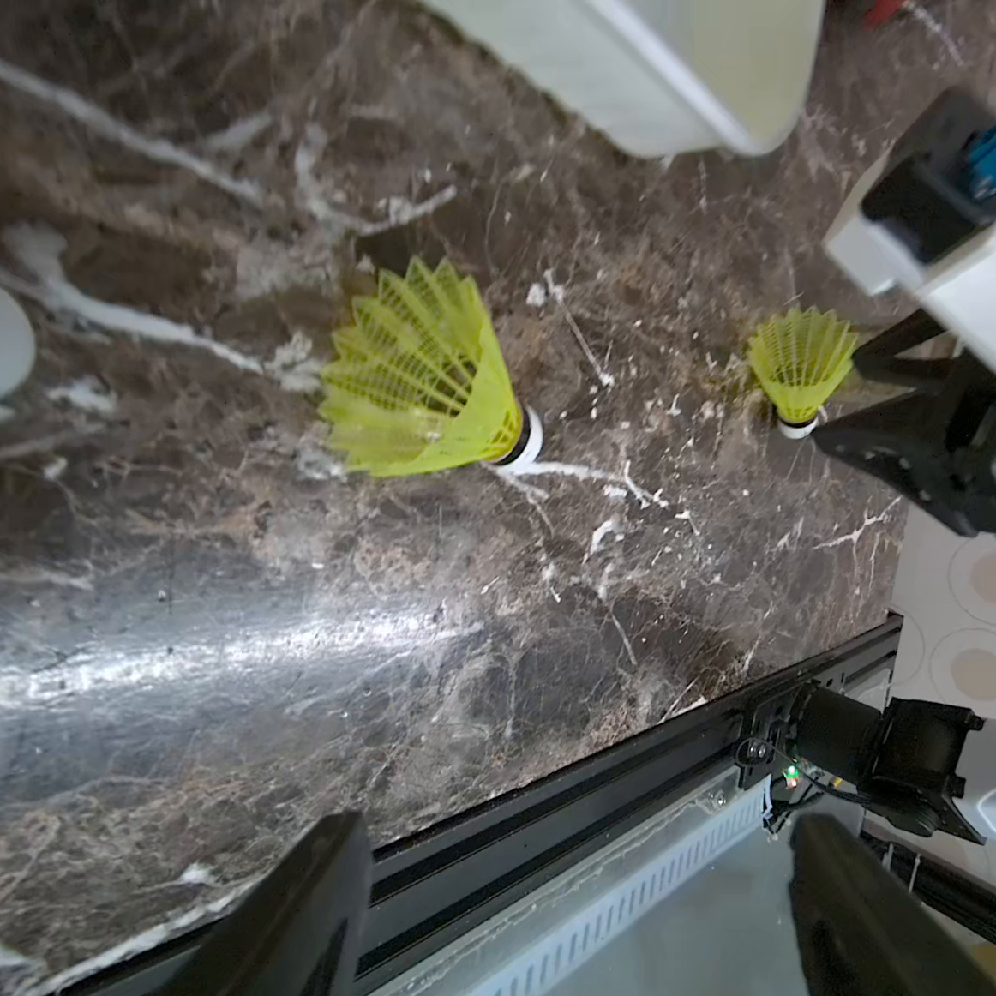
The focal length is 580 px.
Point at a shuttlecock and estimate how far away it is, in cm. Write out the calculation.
Location: (804, 345)
Endpoints: (751, 339), (834, 389)
Span in the image = √((834 - 751)² + (389 - 339)²) = 97 px
Real span ≈ 6.0 cm
Depth = focal length × real span / span in the image = 580 × 6.0 / 97 = 35.9 cm
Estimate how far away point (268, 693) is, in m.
0.19
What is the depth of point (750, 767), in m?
0.46
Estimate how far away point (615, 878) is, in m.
0.36
